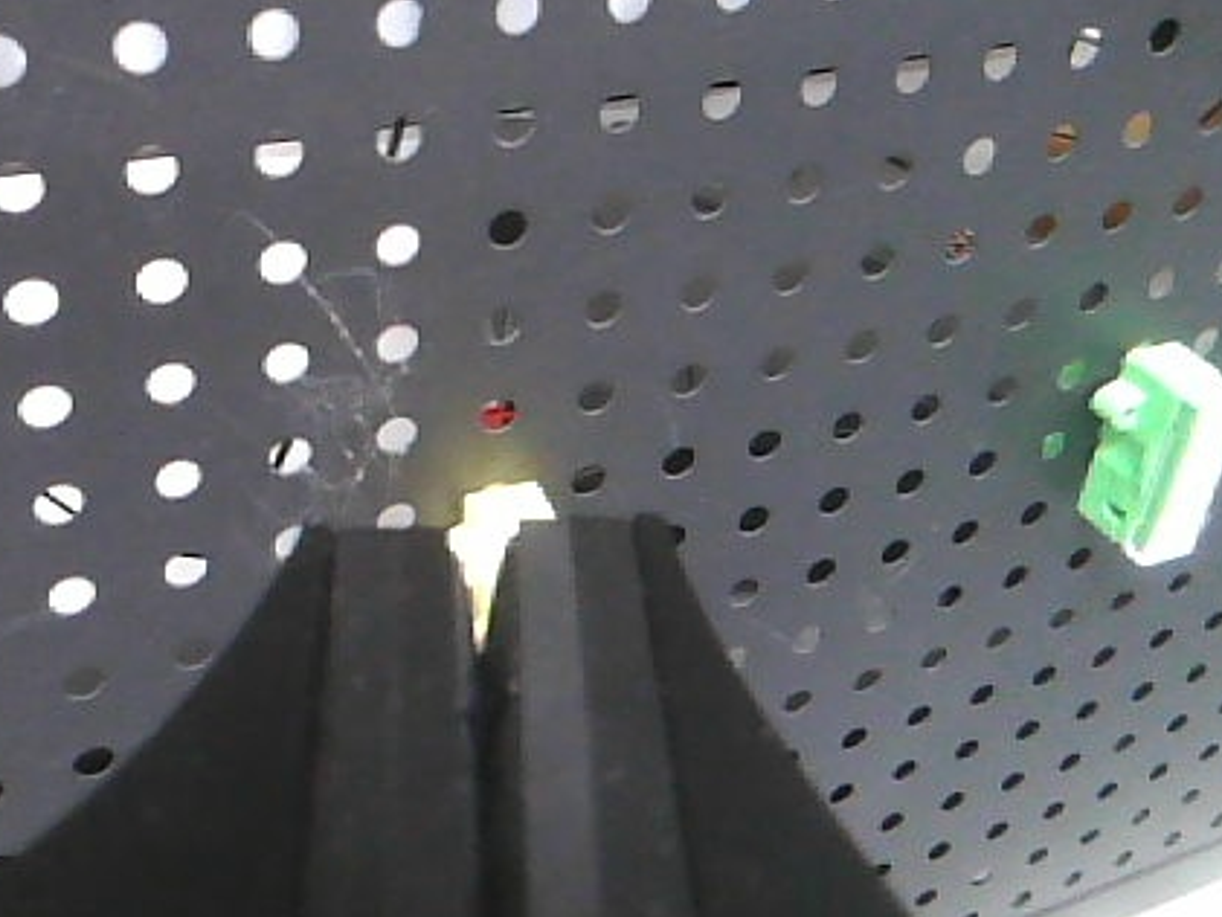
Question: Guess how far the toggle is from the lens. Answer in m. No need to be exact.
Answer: 0.25 m

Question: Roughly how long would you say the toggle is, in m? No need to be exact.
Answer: 0.04 m

